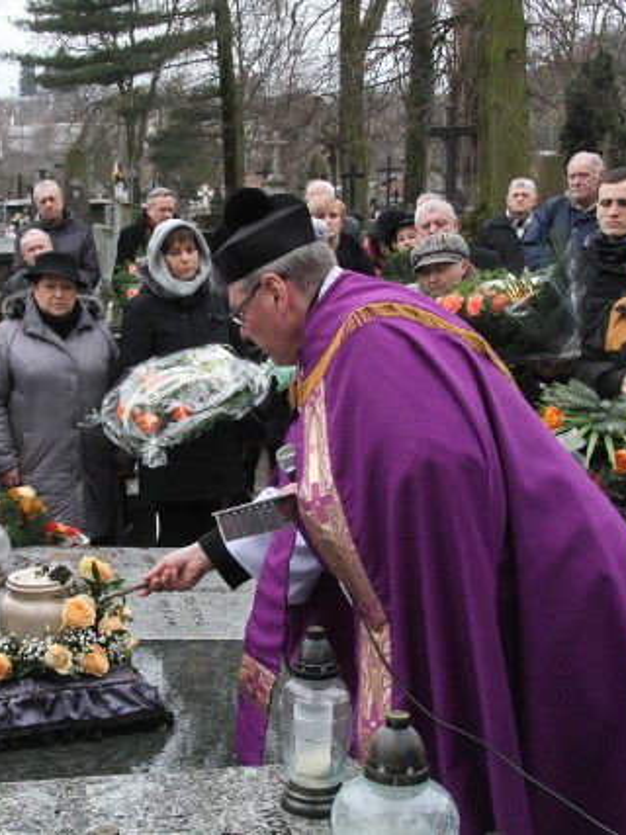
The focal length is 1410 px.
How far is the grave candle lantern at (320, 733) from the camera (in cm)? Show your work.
Opposite edges: (318, 625), (309, 819)
True size ≈ 38.0 cm
Apparent size = √((318 − 309)² + (819 − 625)²) = 194 px
Depth = focal length × true size ÷ apparent size = 1410 × 38.0 ÷ 194 = 276.2 cm
